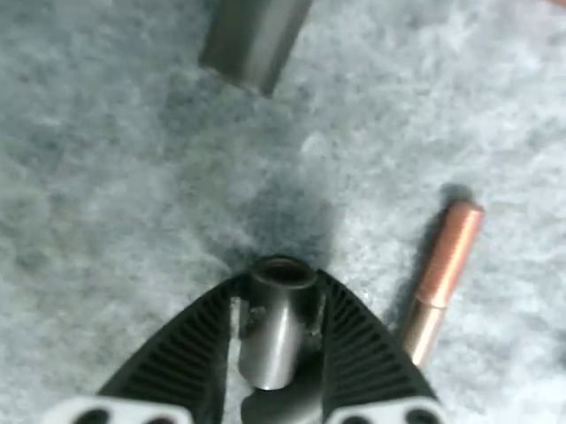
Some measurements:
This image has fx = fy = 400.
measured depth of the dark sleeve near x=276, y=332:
11.1 cm
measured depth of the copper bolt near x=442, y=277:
12.0 cm
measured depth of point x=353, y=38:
10.5 cm
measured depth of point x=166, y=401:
7.6 cm
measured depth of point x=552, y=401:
14.6 cm
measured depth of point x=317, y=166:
11.7 cm
